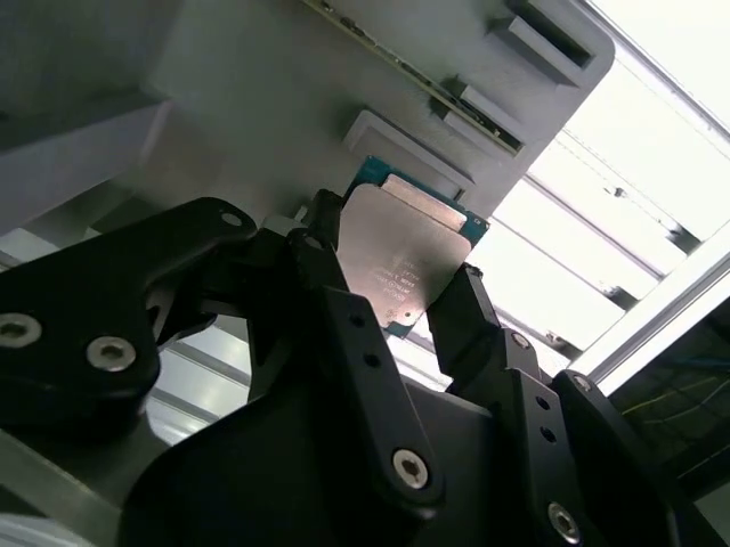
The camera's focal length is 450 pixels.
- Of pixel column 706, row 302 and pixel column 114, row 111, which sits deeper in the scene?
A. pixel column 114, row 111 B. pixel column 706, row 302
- B
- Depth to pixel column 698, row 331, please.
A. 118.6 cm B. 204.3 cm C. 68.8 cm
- A
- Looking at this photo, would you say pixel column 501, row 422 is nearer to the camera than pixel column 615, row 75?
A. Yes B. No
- A
